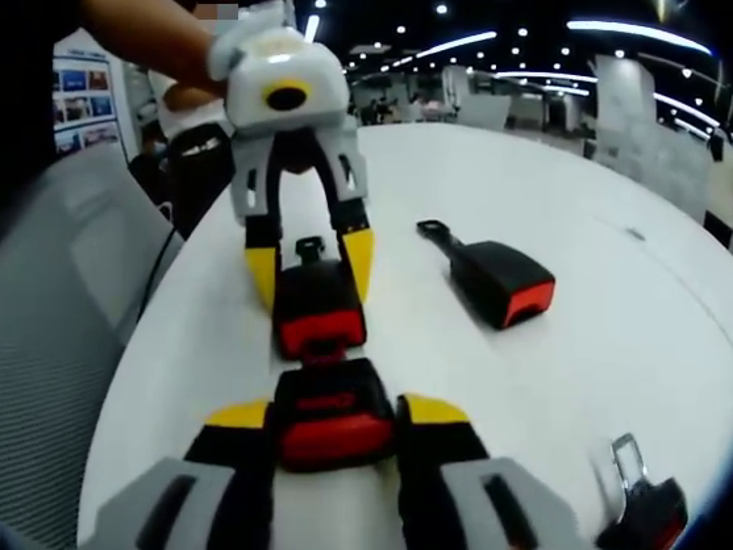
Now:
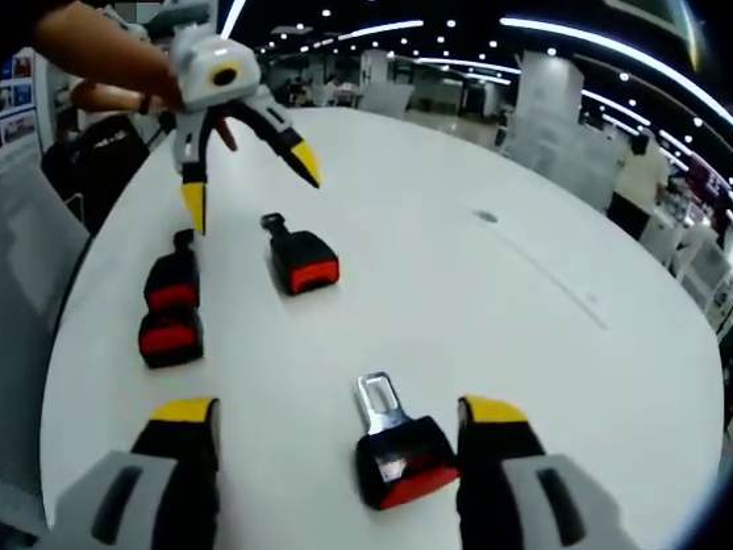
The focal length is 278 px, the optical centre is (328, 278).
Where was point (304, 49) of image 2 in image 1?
[385, 68]
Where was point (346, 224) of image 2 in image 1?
[518, 238]
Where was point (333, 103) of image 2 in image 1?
[422, 121]
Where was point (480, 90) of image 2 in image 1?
[560, 102]
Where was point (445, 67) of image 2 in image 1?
[523, 81]
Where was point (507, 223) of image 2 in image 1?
[648, 241]
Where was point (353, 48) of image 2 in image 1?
[432, 65]
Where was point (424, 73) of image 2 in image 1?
[504, 88]
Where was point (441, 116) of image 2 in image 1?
[527, 133]
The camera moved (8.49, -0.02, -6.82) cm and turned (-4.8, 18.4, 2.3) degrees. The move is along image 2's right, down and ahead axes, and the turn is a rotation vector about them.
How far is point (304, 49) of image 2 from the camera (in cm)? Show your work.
In image 1: (385, 68)
Lens distortion: too large to triangulate
Depth ~ 469.4 cm
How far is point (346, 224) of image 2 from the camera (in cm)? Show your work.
In image 1: (518, 238)
Lens distortion: too large to triangulate
Depth ~ 34.3 cm
